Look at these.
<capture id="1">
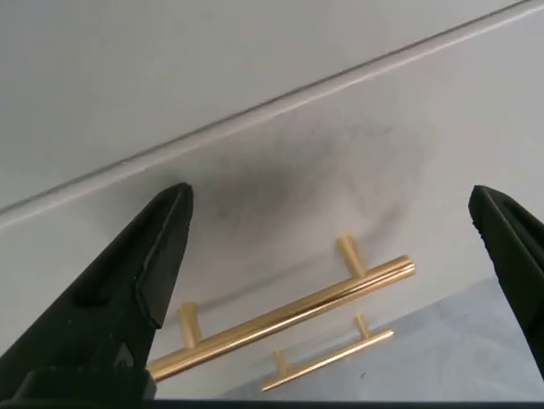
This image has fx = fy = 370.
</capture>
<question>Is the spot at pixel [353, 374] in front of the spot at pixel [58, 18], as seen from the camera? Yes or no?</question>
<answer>No</answer>
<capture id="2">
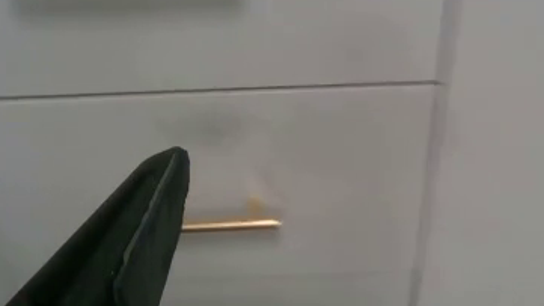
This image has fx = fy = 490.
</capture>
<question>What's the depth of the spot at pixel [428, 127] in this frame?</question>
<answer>Roughly 41.9 cm</answer>
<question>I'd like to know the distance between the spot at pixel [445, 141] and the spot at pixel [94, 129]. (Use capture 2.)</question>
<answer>Roughly 30.0 cm</answer>
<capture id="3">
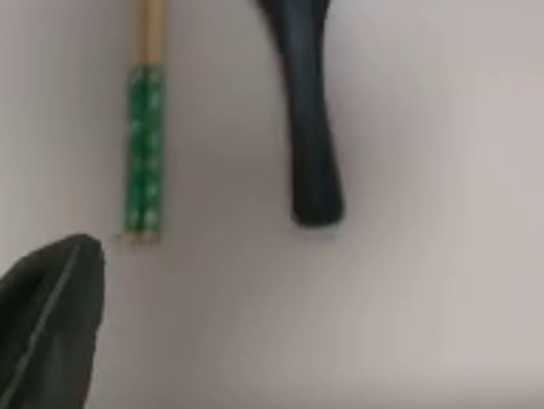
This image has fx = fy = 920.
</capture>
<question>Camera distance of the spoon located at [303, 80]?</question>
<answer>Roughly 40.0 cm</answer>
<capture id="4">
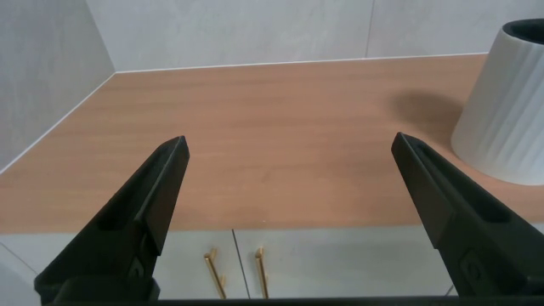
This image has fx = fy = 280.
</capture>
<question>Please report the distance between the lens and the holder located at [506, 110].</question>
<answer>Roughly 38.3 cm</answer>
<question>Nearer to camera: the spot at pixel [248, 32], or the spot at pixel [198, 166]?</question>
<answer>The spot at pixel [198, 166]</answer>
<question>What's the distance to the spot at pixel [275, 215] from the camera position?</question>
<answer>Roughly 39.6 cm</answer>
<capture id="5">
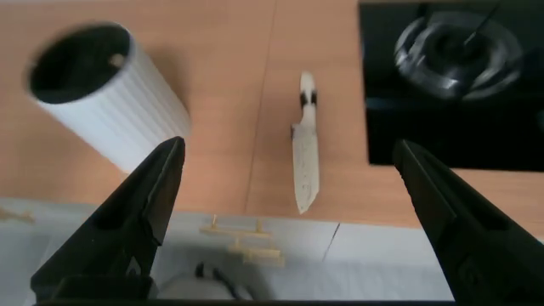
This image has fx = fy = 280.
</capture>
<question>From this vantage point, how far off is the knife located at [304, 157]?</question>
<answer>Roughly 45.2 cm</answer>
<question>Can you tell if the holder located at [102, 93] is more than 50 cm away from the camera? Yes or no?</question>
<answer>No</answer>
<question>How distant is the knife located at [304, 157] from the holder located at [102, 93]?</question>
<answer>Roughly 29.4 cm</answer>
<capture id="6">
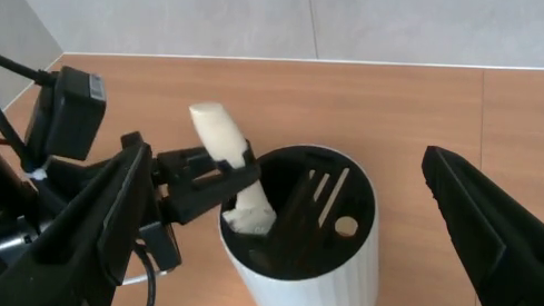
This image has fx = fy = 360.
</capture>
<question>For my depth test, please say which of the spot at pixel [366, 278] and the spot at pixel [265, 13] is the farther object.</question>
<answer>The spot at pixel [265, 13]</answer>
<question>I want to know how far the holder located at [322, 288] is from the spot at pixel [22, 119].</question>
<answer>Roughly 96.0 cm</answer>
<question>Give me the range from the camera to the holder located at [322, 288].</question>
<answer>Roughly 30.9 cm</answer>
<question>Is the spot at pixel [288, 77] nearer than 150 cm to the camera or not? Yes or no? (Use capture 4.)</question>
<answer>Yes</answer>
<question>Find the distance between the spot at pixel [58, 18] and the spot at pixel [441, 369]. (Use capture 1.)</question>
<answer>Roughly 62.1 cm</answer>
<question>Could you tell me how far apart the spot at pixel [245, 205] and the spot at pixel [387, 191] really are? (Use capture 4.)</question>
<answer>Roughly 21.8 cm</answer>
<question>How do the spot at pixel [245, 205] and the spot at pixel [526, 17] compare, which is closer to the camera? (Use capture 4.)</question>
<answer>The spot at pixel [245, 205]</answer>
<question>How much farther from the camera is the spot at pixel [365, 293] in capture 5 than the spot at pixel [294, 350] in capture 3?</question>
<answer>65.7 cm</answer>
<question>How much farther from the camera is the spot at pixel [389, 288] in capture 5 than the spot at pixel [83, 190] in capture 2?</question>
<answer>55.4 cm</answer>
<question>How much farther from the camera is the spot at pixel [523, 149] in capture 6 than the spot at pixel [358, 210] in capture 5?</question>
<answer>14.1 cm</answer>
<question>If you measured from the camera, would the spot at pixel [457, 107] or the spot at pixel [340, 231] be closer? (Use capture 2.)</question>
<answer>The spot at pixel [457, 107]</answer>
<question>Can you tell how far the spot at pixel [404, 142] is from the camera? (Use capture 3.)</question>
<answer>Roughly 40.4 cm</answer>
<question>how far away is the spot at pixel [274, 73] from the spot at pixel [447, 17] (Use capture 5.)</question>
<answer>Roughly 37.6 cm</answer>
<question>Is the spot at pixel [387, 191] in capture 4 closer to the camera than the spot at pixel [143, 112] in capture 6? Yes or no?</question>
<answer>Yes</answer>
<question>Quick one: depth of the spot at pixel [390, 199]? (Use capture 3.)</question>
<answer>Roughly 39.6 cm</answer>
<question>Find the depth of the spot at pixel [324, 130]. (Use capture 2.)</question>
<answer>Roughly 42.4 cm</answer>
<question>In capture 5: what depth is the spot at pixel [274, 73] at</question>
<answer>Roughly 55.4 cm</answer>
